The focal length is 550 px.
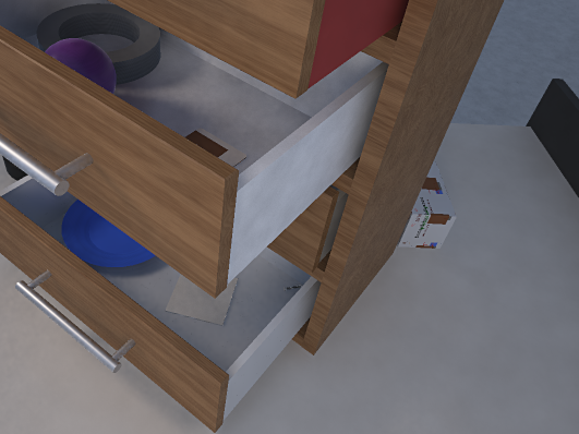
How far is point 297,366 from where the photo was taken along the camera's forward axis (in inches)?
25.46

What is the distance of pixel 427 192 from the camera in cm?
78.4

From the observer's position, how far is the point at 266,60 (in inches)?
11.85

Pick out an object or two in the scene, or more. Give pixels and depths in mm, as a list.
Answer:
- tile (200, 302): 659 mm

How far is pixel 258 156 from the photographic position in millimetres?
463

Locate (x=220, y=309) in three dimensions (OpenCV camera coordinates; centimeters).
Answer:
(-8.3, 11.0, 65.7)

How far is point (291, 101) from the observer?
51.6cm

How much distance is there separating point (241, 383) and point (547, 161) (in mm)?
726

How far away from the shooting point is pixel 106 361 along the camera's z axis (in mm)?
533

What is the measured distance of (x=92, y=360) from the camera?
614 millimetres

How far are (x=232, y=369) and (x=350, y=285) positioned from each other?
0.173 m

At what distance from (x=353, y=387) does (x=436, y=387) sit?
10.0 centimetres

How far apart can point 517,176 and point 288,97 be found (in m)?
0.591

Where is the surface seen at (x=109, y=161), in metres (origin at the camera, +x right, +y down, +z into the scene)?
(-0.115, -0.035, 0.344)

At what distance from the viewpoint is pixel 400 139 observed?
45.2 cm

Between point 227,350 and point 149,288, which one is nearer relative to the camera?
point 227,350
